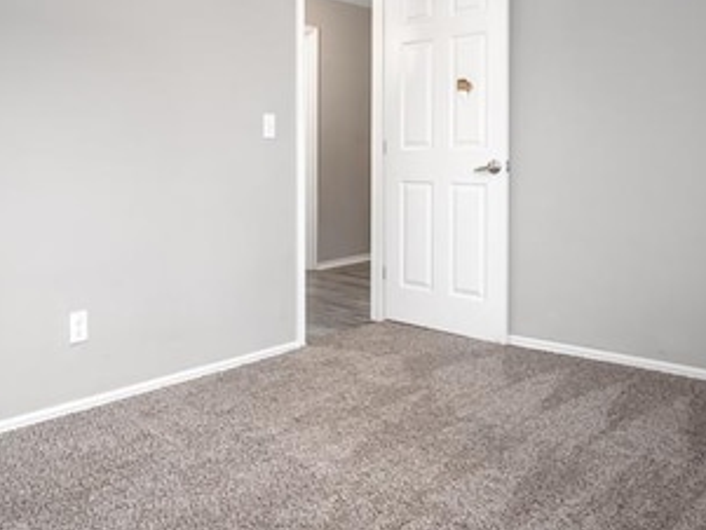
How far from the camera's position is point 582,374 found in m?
3.08

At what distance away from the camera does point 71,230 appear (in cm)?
236

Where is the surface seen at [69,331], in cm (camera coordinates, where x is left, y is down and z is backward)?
(108, 24, -241)

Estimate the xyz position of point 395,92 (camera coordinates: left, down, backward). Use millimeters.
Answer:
(-241, -1042, -3767)

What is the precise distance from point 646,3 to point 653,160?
73 centimetres

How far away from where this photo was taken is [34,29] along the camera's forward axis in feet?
7.01

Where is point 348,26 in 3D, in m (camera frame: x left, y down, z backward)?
(0.05, -2.23, -5.76)

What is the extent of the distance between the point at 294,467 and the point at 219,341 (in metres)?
1.06

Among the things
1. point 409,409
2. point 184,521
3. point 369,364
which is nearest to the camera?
point 184,521

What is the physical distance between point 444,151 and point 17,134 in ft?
7.38

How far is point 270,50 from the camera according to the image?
305 centimetres

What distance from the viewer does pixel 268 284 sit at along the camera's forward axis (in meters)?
3.22

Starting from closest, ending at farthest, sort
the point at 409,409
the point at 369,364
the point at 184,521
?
the point at 184,521, the point at 409,409, the point at 369,364

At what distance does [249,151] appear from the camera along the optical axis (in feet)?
9.96

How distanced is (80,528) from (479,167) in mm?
2552

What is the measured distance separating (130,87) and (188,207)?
0.59 meters

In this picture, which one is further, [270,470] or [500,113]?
[500,113]

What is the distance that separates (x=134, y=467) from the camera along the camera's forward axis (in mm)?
2050

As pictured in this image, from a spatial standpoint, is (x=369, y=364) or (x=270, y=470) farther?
(x=369, y=364)

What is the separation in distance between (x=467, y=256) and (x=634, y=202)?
2.88 feet

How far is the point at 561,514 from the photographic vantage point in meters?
1.89

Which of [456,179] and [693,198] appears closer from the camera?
[693,198]

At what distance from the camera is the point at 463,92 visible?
350 cm
